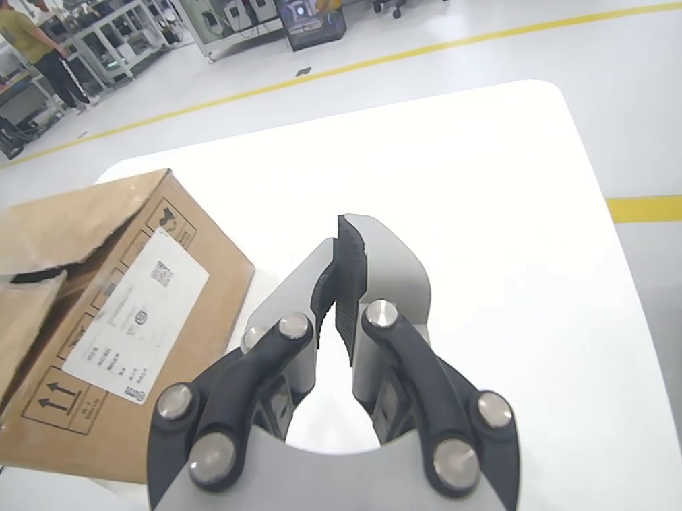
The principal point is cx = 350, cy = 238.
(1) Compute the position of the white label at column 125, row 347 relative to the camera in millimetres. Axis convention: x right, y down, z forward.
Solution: (-169, 83, 246)
